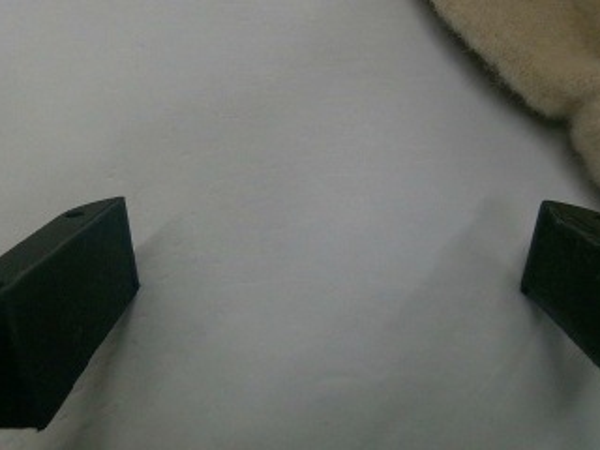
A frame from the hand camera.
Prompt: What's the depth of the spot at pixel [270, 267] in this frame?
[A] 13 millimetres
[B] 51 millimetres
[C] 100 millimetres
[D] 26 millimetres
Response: C

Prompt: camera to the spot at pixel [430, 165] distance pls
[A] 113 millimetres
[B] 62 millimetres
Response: A

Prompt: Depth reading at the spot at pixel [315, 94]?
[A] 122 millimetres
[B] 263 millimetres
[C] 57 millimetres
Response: A

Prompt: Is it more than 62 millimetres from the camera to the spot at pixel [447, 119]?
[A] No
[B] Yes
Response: B

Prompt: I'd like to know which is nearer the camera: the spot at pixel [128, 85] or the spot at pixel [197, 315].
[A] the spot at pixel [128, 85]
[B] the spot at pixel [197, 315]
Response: B

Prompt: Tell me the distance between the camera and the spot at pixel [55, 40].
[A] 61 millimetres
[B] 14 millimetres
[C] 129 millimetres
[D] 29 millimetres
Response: C

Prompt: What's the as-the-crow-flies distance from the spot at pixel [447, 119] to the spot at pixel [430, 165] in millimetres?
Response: 18 millimetres

